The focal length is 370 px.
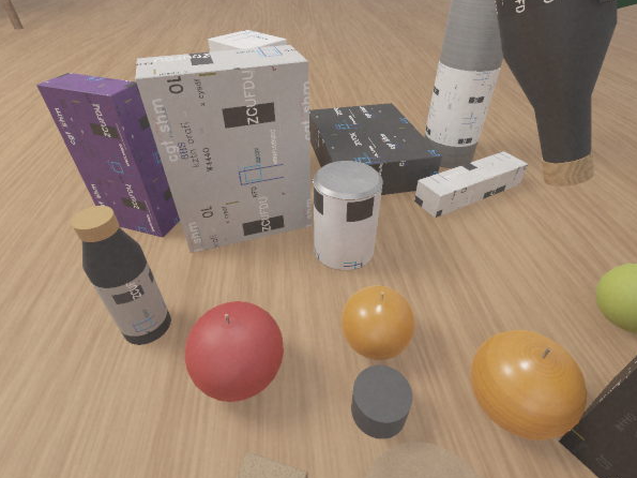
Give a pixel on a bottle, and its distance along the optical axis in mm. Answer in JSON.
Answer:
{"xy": [557, 62], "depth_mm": 213}

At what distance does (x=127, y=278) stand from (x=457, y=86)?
0.494 m

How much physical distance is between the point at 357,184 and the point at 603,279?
10.61 inches

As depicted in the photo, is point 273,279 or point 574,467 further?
point 273,279

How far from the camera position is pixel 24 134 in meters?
0.713

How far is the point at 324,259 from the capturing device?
0.437m

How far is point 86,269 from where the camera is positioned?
30.5cm

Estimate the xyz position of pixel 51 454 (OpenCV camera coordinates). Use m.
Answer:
(-0.209, 0.169, 0.295)

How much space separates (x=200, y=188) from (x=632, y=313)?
448 mm

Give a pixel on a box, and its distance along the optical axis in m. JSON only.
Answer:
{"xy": [232, 140], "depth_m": 0.390}

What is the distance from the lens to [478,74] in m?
0.516

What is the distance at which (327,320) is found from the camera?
38.8cm

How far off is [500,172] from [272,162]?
33.7cm

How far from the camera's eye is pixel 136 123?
1.320 ft

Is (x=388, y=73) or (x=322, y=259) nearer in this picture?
(x=322, y=259)

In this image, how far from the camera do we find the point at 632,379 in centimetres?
22.9

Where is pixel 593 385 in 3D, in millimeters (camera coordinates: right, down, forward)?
(249, 132, 334)

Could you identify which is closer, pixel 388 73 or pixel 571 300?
pixel 571 300

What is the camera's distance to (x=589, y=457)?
0.279 metres

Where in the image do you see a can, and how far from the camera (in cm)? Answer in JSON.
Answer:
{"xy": [346, 213], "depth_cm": 38.1}
